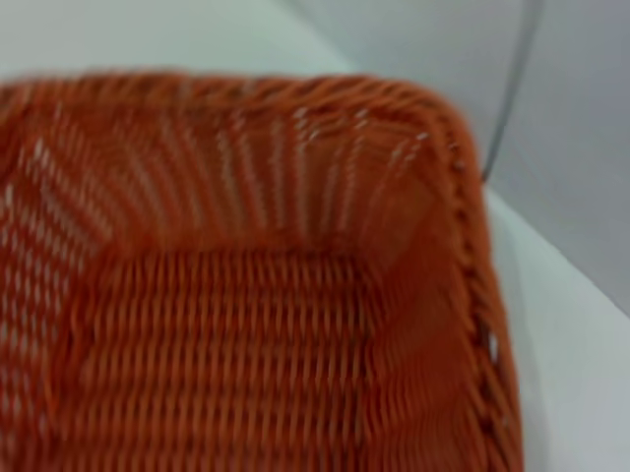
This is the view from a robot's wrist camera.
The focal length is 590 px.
What is the direct line distance between the surface at (510, 215) and the surface at (438, 30)?
[A] 17.4cm
[B] 48.6cm
[C] 29.0cm
[D] 10.4cm
[D] 10.4cm
Tell me the distance from the viewpoint to the surface at (510, 215).
[A] 48.8cm
[B] 32.1cm
[B] 32.1cm
closest to cam between the surface at (372, 55) and the surface at (438, 30)?
[A] the surface at (438, 30)
[B] the surface at (372, 55)
[A] the surface at (438, 30)
I need the actual distance from the surface at (601, 327) to the surface at (52, 31), not the on-screen one.
[A] 21.8cm
[B] 39.9cm
[B] 39.9cm
Depth reading at the surface at (601, 327)?
[A] 16.2cm
[B] 54.1cm
[C] 29.6cm
[D] 99.0cm
[C] 29.6cm
